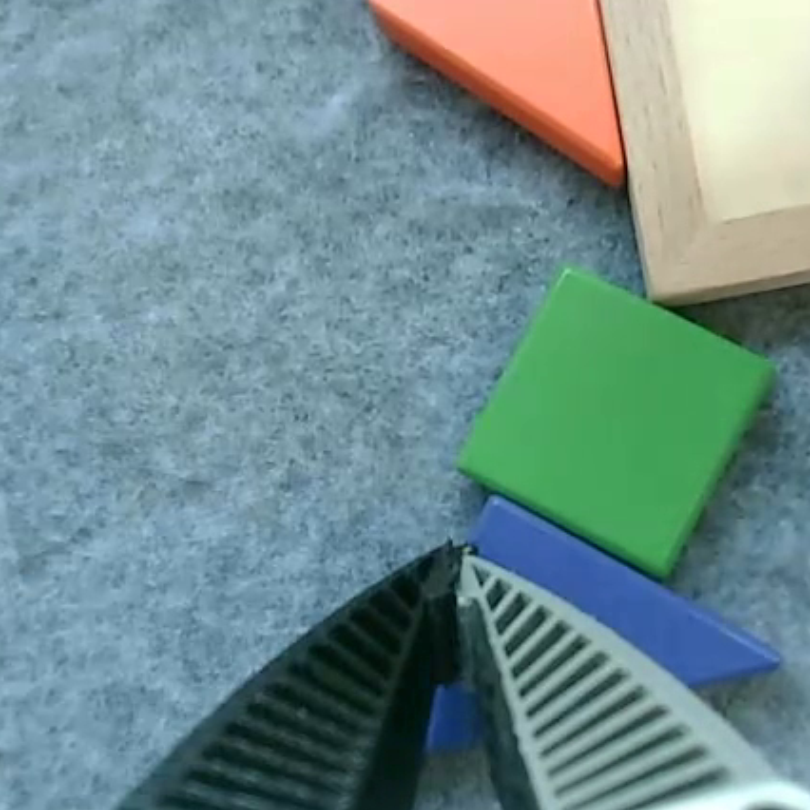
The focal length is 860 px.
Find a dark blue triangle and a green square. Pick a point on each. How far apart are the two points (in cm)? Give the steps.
Dark blue triangle: pixel (685, 636), depth ≈ 12.1 cm
Green square: pixel (613, 421), depth ≈ 12.5 cm
Gap in the image plane ≈ 3.2 cm
Depth gap = 12.5 - 12.1 = 0.4 cm
Total distance = √(gap in the image plane² + depth gap²) = √(3.2² + 0.4²) = 3.2 cm
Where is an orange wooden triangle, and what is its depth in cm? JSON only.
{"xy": [525, 46], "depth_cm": 13.1}
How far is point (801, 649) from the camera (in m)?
0.129
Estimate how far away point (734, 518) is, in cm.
13.2
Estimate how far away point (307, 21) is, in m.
0.146
